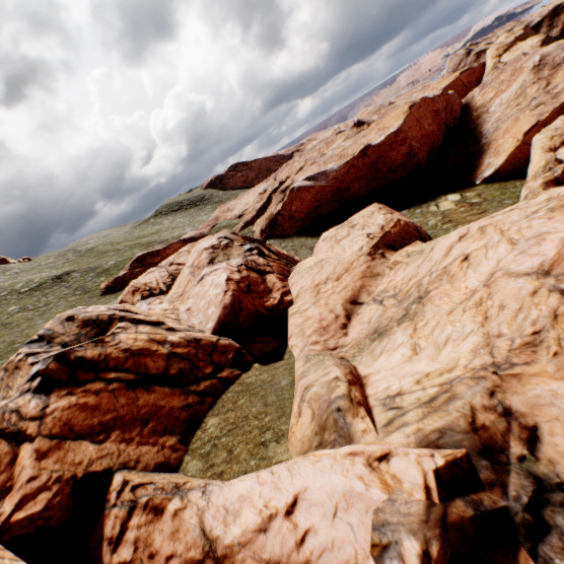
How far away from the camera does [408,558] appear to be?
315 inches

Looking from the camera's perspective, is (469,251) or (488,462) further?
(469,251)

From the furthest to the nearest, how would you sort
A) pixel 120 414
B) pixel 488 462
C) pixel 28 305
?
pixel 28 305 > pixel 120 414 > pixel 488 462

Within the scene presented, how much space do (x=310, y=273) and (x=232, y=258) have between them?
23.3 feet

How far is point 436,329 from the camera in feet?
50.9

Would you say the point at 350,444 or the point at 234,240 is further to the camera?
the point at 234,240

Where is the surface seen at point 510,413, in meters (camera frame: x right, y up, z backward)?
(7.66, -4.44, -11.14)

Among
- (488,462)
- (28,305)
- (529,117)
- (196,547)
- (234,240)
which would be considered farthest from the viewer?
(28,305)

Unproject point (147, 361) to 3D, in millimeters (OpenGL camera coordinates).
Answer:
(-7730, -4571, -17999)

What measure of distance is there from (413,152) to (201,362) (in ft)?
136

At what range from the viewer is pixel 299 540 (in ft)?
32.1

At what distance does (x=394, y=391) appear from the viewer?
13931 millimetres

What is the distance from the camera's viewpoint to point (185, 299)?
1100 inches

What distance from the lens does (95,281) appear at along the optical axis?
151 ft

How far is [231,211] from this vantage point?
202ft

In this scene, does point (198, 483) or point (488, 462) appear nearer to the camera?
point (488, 462)

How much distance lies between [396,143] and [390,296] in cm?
3106

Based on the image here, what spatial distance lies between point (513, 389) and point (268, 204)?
1727 inches

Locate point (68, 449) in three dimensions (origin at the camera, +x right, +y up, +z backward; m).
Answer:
(-9.46, -7.43, -13.51)

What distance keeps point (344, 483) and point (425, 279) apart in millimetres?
11825

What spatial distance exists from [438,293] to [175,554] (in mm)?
15995

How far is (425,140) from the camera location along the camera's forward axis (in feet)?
157

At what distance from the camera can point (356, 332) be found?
64.8 ft
